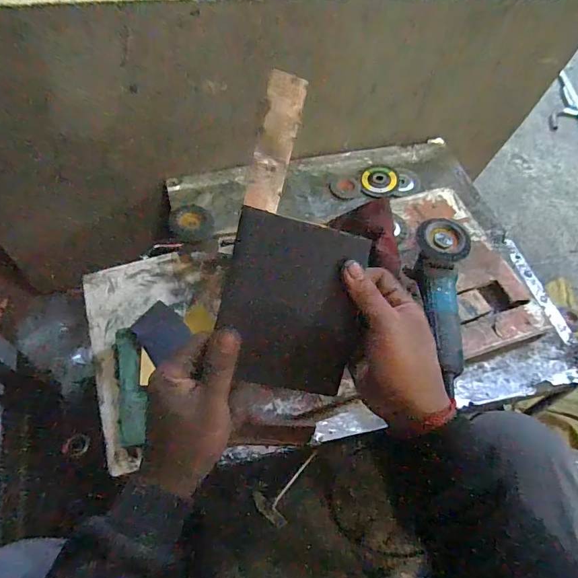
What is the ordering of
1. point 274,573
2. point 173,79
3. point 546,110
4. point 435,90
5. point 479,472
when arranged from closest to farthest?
1. point 479,472
2. point 173,79
3. point 274,573
4. point 435,90
5. point 546,110

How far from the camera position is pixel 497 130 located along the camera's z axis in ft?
3.293

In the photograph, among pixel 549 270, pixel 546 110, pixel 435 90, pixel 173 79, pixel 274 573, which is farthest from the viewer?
pixel 546 110

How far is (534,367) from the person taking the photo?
2.219ft

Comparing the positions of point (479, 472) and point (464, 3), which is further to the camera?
point (464, 3)

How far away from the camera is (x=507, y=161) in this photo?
1526 mm

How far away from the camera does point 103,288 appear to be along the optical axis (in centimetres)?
71.7

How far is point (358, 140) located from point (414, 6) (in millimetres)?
268

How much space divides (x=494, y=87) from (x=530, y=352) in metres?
0.580

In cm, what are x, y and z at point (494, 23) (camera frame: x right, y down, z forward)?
(38.1, -48.7, 78.7)

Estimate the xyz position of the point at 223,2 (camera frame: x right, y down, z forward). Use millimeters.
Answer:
(-94, -410, 624)

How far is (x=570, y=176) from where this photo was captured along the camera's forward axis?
149.6 cm

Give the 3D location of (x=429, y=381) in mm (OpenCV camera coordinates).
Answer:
(107, 71, 307)

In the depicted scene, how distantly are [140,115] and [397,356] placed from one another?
660 mm

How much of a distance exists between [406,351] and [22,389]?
801 mm

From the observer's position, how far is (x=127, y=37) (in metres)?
0.638

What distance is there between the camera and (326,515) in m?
0.845

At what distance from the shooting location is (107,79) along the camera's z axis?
2.259ft

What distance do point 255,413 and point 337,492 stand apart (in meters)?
0.398

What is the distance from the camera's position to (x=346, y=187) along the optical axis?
89.5cm

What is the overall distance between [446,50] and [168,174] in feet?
1.951

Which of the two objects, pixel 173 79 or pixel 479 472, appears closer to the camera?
pixel 479 472

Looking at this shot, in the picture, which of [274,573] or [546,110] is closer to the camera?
[274,573]
